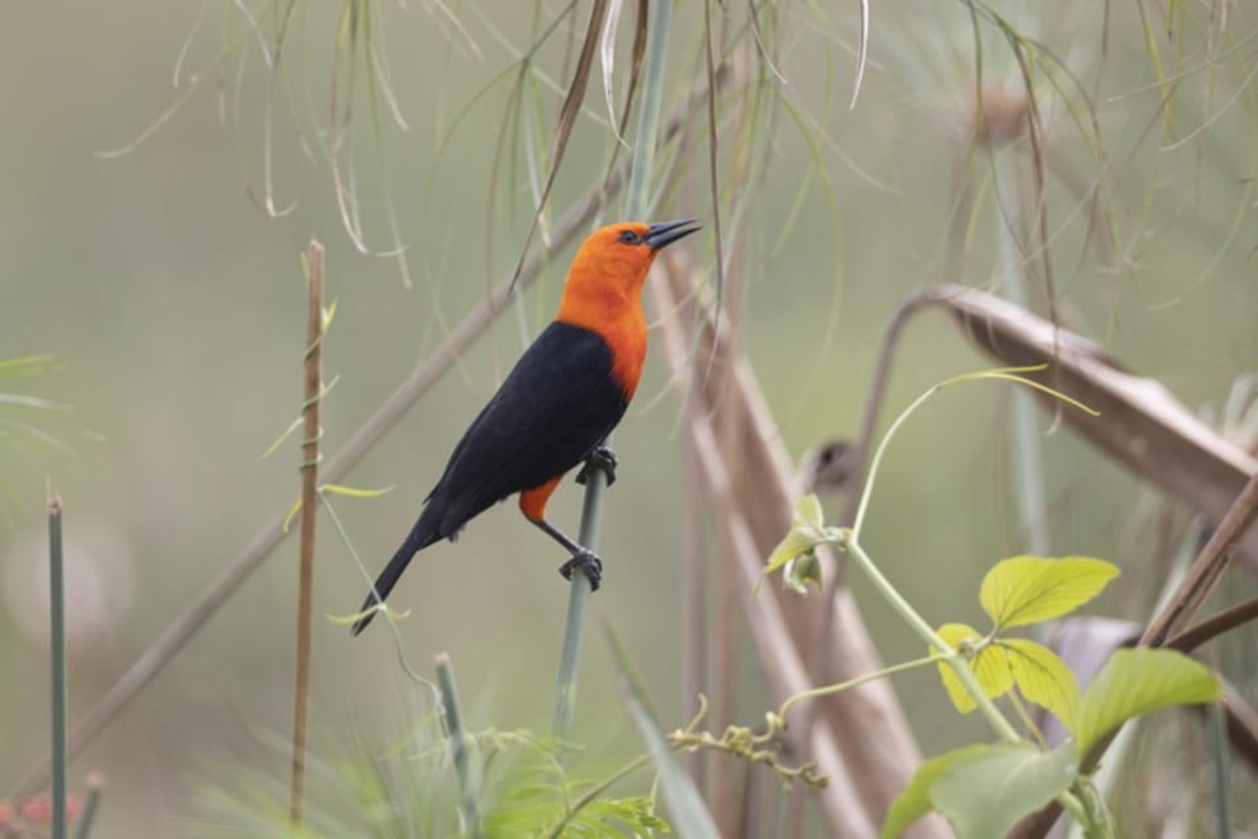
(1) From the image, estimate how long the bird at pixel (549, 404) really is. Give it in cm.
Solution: around 23.3 centimetres
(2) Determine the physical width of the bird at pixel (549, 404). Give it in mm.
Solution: That'd be about 59 millimetres.
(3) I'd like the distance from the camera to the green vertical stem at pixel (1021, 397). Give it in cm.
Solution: That's 76.9 centimetres.
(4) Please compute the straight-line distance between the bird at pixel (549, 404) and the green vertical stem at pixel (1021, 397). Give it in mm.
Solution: About 373 millimetres.
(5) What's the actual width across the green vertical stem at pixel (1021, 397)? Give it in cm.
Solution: That'd be about 1.3 centimetres.
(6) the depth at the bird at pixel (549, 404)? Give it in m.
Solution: Somewhere near 0.526 metres.
